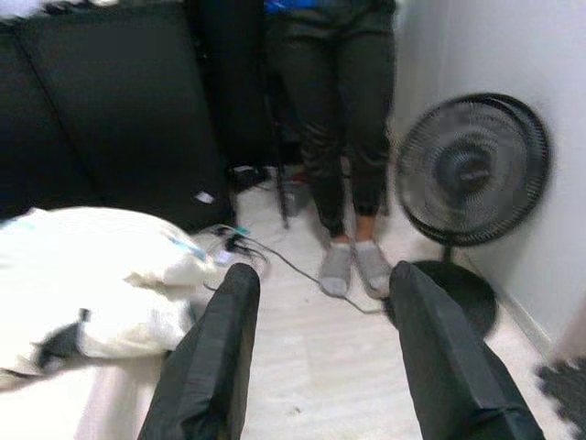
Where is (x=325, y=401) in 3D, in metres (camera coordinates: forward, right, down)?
(0.942, 0.075, 0.458)

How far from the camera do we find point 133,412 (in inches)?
23.32

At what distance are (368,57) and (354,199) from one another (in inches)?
17.33

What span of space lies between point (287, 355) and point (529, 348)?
657mm

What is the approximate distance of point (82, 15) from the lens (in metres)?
1.020

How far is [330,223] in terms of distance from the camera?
1.270m

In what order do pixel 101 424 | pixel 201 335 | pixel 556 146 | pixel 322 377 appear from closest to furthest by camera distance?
1. pixel 201 335
2. pixel 101 424
3. pixel 556 146
4. pixel 322 377

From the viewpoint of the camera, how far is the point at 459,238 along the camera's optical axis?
0.890 metres

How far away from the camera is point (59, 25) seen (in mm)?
1021

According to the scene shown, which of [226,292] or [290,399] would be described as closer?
[226,292]

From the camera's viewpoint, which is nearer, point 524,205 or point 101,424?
point 101,424

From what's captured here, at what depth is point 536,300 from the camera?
3.160 ft

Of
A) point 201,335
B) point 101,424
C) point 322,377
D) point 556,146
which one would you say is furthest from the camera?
point 322,377

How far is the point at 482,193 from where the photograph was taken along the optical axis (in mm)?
850

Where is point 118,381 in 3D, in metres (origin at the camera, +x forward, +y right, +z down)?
(0.576, -0.275, 0.251)

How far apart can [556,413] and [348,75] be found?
973mm

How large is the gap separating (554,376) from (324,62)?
99.1 cm

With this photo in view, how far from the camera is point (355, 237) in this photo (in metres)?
1.301

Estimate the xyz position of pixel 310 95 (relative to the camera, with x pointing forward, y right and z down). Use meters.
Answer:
(1.047, 0.042, -0.348)

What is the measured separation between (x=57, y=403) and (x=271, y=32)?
95.0 cm

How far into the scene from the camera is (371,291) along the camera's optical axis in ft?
3.888

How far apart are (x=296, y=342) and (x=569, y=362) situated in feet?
2.307
